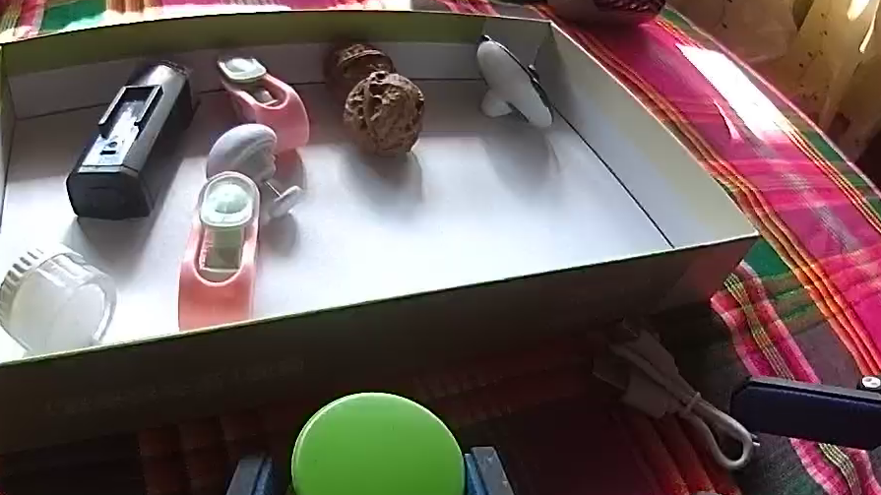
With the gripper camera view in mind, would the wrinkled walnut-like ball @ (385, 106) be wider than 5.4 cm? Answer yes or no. No
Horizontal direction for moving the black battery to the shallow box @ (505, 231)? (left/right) Right
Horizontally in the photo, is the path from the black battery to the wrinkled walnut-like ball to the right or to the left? Right
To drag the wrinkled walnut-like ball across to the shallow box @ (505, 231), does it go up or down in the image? Down
